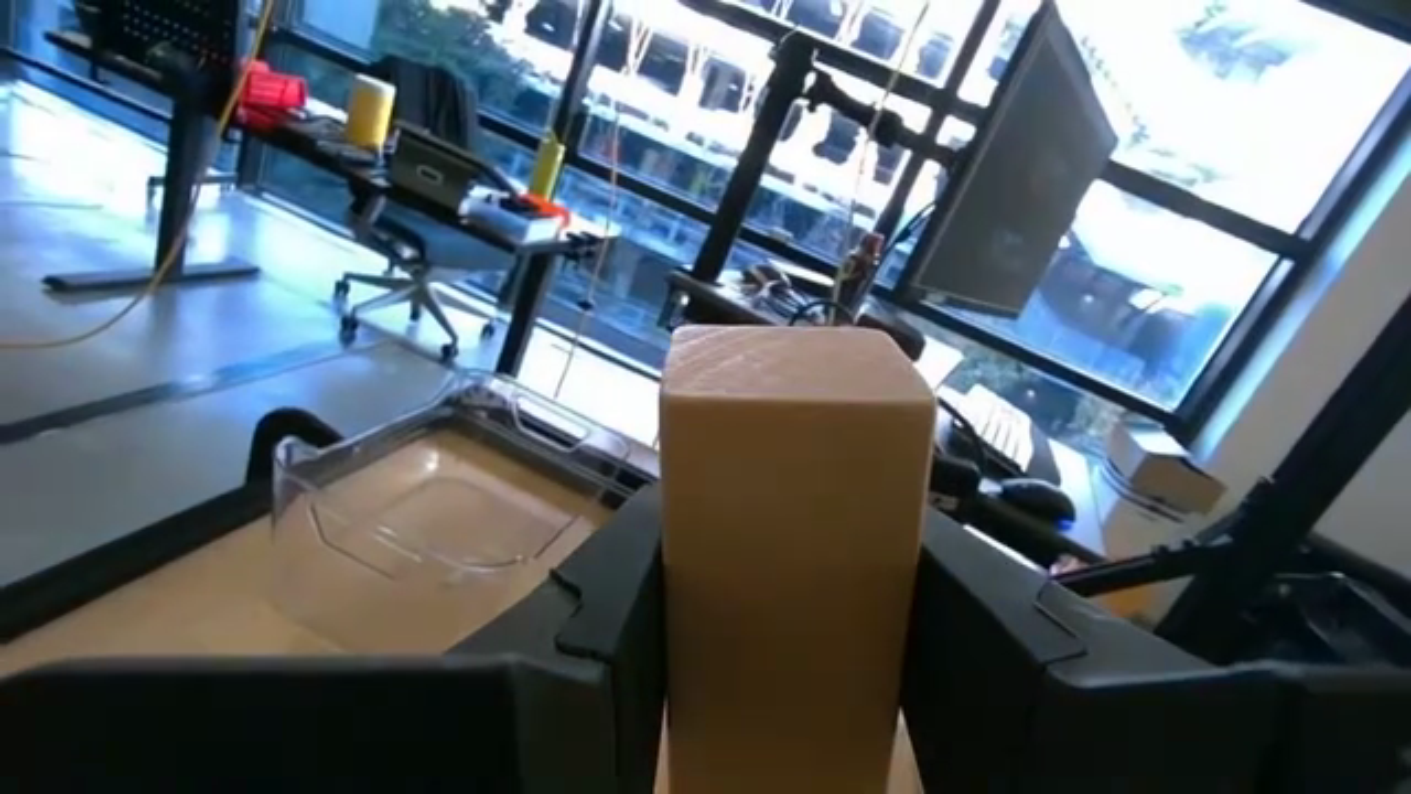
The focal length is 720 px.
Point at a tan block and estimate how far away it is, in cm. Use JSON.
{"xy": [799, 510], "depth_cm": 7.8}
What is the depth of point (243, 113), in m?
2.046
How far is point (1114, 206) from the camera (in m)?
3.257
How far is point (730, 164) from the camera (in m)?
3.405
